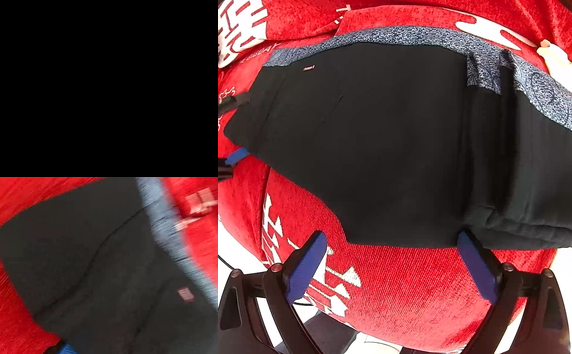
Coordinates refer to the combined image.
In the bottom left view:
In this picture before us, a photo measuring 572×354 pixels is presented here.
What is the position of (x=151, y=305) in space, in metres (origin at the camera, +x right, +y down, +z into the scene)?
(0.040, 0.039, 0.171)

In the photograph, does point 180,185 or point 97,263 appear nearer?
point 97,263

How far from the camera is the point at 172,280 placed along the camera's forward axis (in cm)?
19.1

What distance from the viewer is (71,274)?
128 mm

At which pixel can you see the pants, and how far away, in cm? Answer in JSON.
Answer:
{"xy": [115, 279], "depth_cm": 14.9}

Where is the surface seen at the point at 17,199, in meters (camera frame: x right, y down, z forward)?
(-0.073, -0.049, 0.121)

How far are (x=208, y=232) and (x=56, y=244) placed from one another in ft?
0.855

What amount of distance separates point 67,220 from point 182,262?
0.465 feet

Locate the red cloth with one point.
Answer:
[12,191]

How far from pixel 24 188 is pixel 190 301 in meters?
0.210

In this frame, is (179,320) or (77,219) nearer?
(77,219)

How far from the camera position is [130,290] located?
158 millimetres

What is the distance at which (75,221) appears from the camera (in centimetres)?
13.3

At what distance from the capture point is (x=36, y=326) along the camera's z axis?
123 millimetres

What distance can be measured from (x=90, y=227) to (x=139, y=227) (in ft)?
0.179

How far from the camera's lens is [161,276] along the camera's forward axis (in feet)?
0.604

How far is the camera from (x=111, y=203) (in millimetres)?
152

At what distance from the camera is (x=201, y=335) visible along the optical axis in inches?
7.56

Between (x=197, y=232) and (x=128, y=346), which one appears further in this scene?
(x=197, y=232)
